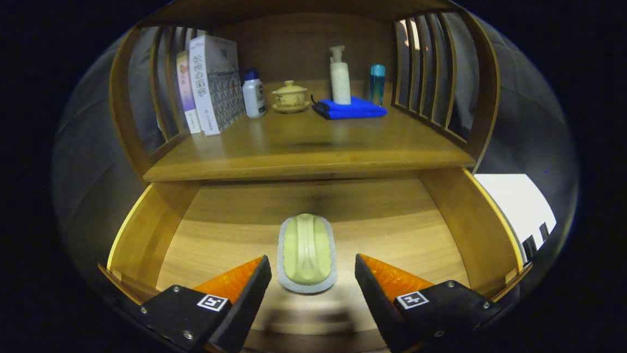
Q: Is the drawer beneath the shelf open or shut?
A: The drawer is open.
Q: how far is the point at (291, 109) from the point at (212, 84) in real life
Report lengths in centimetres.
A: 18
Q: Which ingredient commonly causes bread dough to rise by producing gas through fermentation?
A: Yeast
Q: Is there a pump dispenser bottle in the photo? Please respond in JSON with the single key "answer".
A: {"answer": "yes"}
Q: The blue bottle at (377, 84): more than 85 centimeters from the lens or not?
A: Nope.
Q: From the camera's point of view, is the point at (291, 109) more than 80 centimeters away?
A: Nope.
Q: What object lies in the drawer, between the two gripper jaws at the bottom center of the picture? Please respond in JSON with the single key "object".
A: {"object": "green and grey scrubbing brush or sponge with a handle"}
